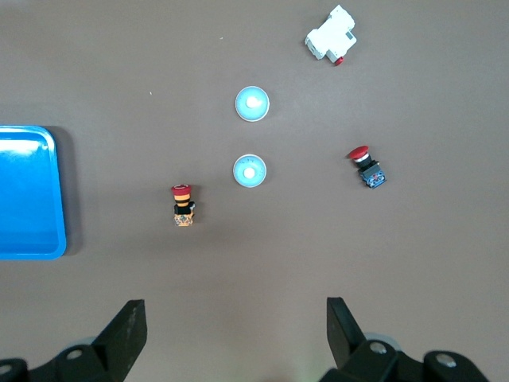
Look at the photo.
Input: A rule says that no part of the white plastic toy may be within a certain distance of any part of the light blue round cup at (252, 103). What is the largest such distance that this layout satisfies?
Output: 0.107 m
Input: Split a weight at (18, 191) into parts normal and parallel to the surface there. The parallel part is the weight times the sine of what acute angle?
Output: 0°
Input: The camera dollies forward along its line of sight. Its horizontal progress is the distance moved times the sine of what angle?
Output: 11°
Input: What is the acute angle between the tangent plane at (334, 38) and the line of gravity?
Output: 89°
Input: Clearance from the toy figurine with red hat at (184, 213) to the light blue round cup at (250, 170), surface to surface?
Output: 0.086 m
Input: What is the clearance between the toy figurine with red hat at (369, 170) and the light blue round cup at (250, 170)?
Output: 0.157 m
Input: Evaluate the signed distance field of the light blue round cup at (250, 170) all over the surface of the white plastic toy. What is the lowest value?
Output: 0.202 m
